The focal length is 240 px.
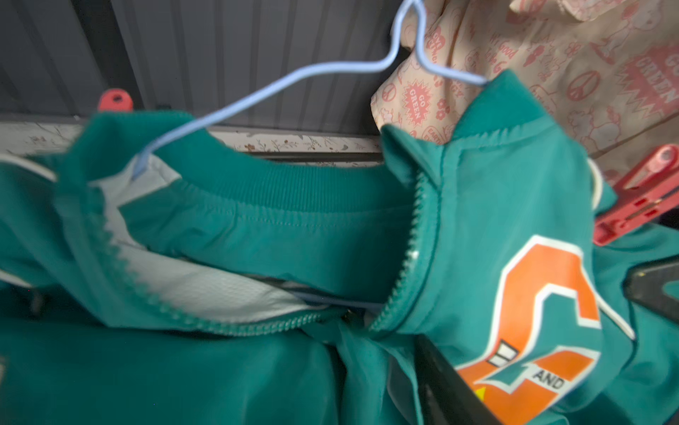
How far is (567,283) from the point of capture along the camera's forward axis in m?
0.099

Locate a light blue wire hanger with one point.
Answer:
(228, 112)

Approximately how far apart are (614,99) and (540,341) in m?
0.312

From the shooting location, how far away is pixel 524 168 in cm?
9.4

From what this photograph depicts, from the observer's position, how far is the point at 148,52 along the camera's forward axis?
1.225 ft

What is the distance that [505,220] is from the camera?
0.298ft

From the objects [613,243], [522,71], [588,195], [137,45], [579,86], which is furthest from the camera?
[137,45]

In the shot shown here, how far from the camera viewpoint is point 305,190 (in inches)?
4.92

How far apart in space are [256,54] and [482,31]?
15.01 inches

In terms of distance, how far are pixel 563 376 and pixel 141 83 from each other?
59.6cm

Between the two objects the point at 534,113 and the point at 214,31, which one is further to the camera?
the point at 214,31

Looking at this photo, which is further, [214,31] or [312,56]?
[312,56]

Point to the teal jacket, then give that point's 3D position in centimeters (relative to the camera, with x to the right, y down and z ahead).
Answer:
(256,228), at (-4.1, 0.7, 11.8)

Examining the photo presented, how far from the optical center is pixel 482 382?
10.4 centimetres

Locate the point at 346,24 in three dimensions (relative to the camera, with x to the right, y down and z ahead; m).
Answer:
(0.012, -0.329, 0.445)

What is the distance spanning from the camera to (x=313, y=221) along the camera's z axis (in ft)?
0.398

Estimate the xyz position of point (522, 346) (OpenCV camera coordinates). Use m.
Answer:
(0.074, 0.050, 0.095)

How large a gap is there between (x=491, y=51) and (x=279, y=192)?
1.374ft

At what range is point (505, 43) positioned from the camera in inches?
13.62
